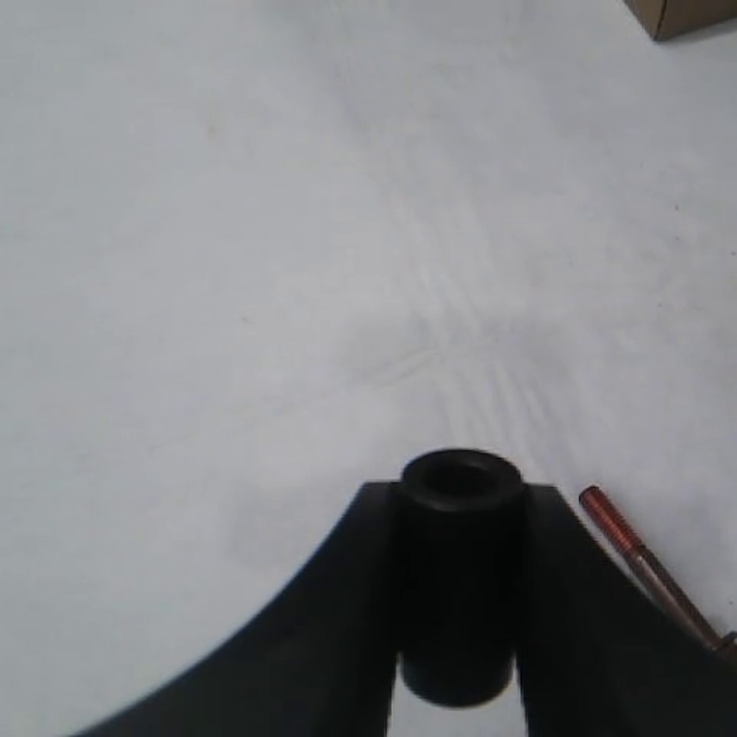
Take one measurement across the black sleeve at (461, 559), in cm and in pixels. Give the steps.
True size ~ 3.8 cm
Edge pixels: (455, 707), (466, 451)
Apparent size = sqrt((466 - 455)**2 + (707 - 451)**2) = 256 px
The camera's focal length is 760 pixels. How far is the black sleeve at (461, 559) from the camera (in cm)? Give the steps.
Depth = focal length * true size / apparent size = 760 * 3.8 / 256 = 11.3 cm
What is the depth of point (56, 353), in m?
0.316
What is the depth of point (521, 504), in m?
0.107
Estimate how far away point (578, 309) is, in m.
0.321
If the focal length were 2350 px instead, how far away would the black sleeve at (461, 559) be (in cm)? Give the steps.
Depth = focal length * true size / apparent size = 2350 * 3.8 / 256 = 34.9 cm
